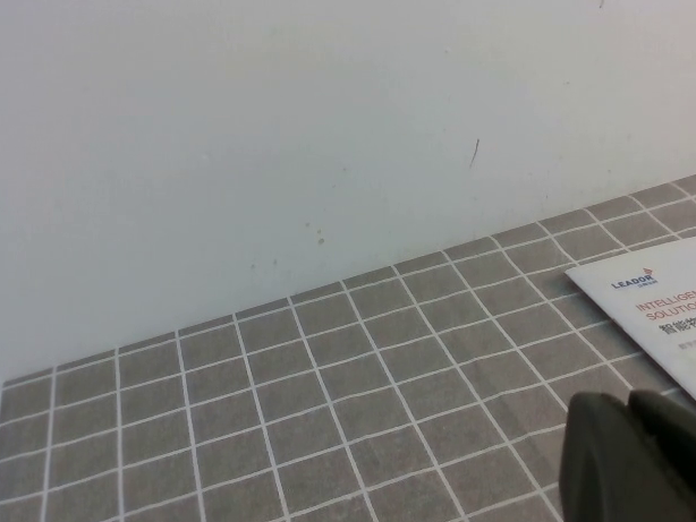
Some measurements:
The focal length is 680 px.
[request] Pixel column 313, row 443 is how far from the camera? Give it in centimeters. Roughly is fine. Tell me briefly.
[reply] 47 centimeters from the camera.
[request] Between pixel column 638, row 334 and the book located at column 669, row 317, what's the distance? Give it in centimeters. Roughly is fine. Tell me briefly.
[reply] 3 centimeters or so.
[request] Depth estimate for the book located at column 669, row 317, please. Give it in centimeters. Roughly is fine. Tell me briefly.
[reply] Close to 52 centimeters.
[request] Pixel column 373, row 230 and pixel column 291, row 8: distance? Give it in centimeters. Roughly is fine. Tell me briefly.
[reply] Best guess: 21 centimeters.
